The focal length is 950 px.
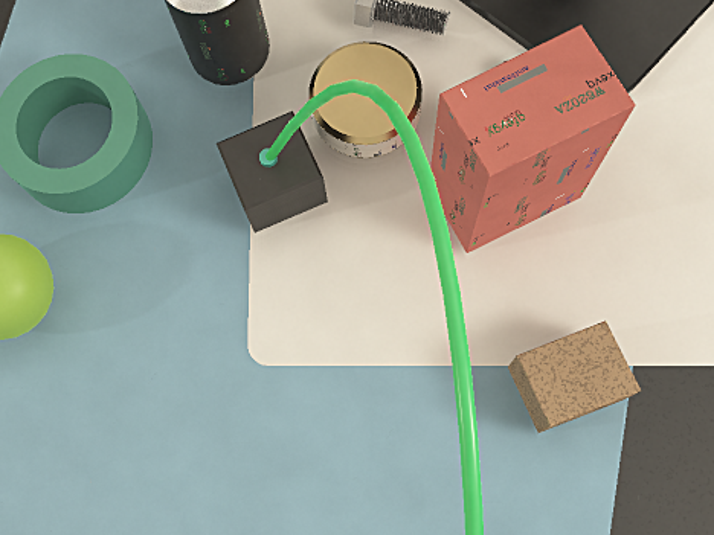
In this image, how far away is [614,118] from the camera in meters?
0.564

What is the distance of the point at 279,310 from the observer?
27.70 inches

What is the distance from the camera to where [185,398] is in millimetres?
690

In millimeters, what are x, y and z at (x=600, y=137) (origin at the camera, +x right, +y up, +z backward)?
(146, 79, -590)

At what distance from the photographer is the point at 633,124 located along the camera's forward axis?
2.403 ft

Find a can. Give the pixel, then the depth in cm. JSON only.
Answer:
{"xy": [359, 115], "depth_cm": 70.4}

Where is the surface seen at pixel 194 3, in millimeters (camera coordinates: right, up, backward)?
(-111, 181, -635)

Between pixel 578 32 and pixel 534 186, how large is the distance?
0.102 m

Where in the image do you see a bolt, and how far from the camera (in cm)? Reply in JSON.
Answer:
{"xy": [395, 12], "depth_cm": 74.1}

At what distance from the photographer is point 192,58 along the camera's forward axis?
721 mm

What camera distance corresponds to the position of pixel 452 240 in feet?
2.341

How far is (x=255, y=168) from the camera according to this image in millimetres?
671

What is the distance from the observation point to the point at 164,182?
73.4 cm

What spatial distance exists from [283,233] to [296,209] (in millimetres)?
24
